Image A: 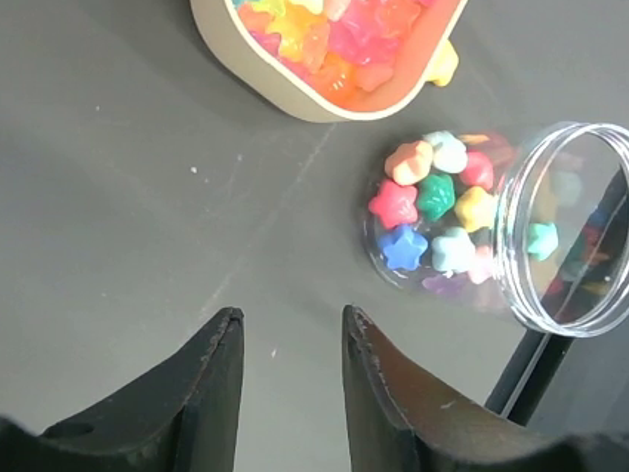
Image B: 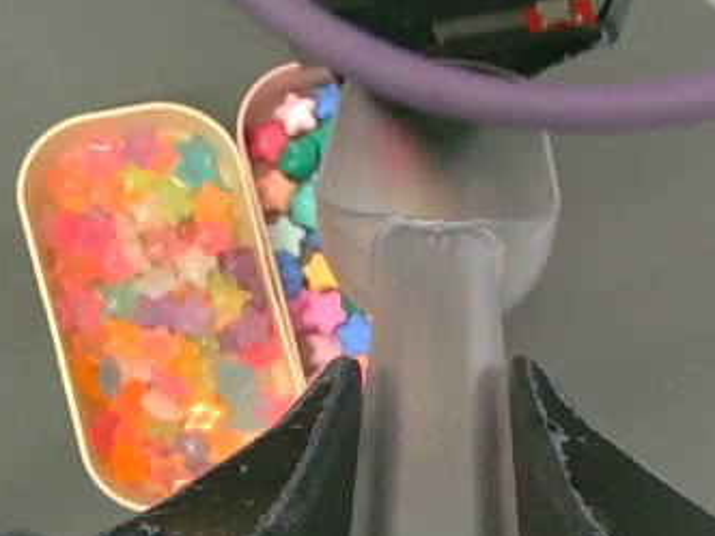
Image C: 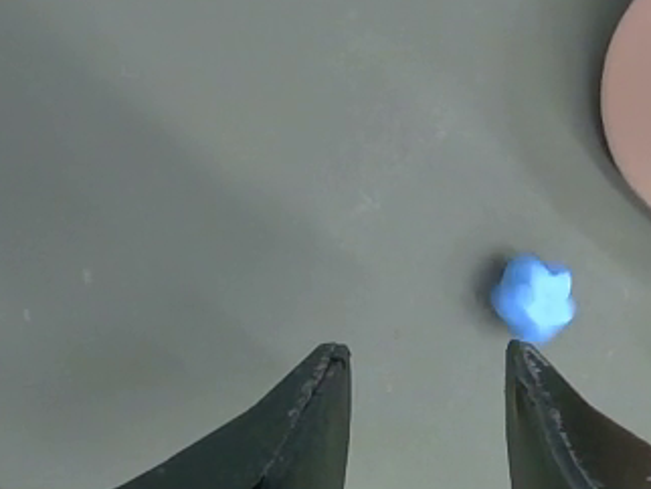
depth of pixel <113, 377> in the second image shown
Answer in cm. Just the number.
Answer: 41.6
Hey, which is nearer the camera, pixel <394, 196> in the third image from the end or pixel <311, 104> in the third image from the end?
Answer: pixel <311, 104> in the third image from the end
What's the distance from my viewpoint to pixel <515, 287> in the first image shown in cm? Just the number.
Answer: 21.8
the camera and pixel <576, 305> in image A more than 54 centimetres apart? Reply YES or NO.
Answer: NO
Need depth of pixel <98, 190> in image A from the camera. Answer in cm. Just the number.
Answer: 22.5
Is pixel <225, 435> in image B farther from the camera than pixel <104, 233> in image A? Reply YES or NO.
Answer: YES
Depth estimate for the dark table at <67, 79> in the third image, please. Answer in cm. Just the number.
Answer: 17.7
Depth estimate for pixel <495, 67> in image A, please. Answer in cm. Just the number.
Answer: 32.4
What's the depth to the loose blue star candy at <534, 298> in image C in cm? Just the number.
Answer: 20.5
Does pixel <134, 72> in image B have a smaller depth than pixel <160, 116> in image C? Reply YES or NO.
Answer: NO
